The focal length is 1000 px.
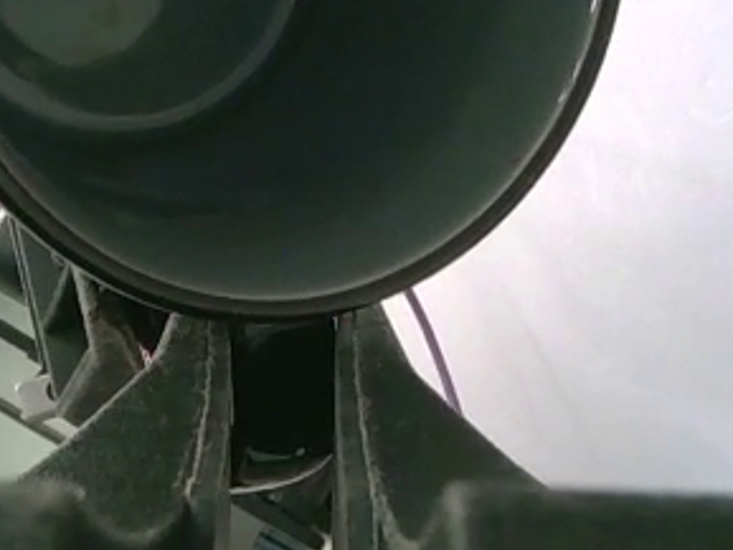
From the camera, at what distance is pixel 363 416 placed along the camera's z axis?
0.10 metres

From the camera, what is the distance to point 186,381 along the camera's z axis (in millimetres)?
103

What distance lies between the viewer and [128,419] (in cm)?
9.3

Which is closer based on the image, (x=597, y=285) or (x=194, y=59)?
(x=194, y=59)

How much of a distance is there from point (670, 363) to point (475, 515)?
878mm

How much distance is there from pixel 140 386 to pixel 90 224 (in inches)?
1.05

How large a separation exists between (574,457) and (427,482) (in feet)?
2.98

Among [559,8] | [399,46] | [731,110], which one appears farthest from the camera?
[731,110]

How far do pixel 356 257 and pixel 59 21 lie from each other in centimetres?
7.3

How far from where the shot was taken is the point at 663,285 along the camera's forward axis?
844 millimetres

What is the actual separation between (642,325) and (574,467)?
17.0 cm

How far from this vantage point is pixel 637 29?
74.5 cm

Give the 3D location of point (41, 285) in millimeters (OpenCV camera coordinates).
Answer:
(-77, 2, 233)

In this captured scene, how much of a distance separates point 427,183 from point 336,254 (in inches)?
0.69

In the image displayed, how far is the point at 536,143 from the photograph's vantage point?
13.3 cm

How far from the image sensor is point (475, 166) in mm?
139

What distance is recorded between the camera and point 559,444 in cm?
95.5

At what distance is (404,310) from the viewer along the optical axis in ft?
3.02

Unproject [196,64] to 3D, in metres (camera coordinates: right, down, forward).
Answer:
(-0.031, -0.038, 0.175)

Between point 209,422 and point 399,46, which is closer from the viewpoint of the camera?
point 209,422

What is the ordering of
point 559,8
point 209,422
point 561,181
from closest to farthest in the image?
point 209,422 → point 559,8 → point 561,181

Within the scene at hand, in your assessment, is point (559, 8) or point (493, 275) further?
point (493, 275)

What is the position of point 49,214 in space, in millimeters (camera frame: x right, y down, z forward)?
(-35, -7, 108)
